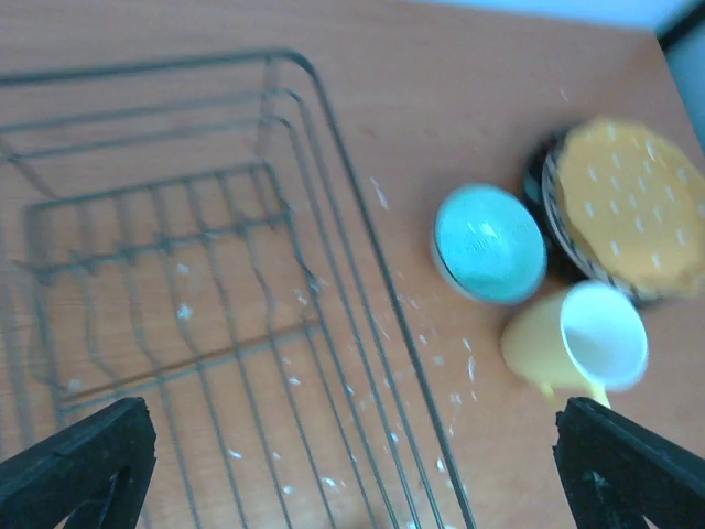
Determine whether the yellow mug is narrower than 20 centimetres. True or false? true
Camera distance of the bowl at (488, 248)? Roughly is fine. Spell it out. forty-three centimetres
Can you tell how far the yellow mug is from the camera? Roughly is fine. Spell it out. forty centimetres
